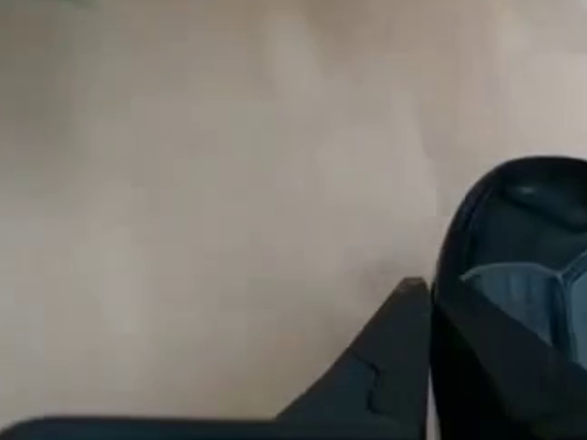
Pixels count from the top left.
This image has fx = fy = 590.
Query: Range to point (317, 262)? Use cm. Answer in JSON.
Result: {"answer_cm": 16.9}
Query: Which is the far one, point (264, 331) or point (429, 199)? Answer in JSON.
Result: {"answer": "point (429, 199)"}
Query: Report the depth value at point (200, 204). Use cm. Answer in JSON.
Result: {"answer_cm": 16.6}
Query: Need depth of point (208, 148) from the camera. Use cm. Answer in JSON.
Result: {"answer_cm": 17.1}
Query: Range to point (169, 395)? Use cm. Answer in JSON.
Result: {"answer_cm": 14.9}
Query: How far back from the lens is point (217, 264)? Use cm. Answer in JSON.
Result: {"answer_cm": 16.2}
